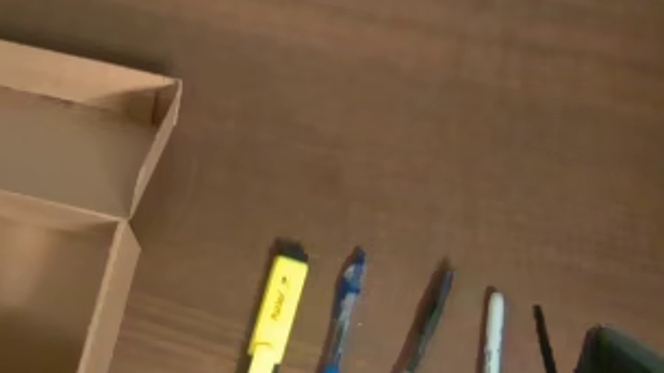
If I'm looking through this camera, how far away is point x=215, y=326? 53.5 centimeters
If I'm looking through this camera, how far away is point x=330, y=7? 62.3 centimeters
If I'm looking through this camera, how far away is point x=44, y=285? 52.0 centimeters
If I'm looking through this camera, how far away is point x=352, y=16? 62.4 centimeters
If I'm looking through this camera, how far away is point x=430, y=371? 55.4 centimeters
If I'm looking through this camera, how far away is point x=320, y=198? 57.5 centimeters
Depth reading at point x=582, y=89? 64.0 centimeters
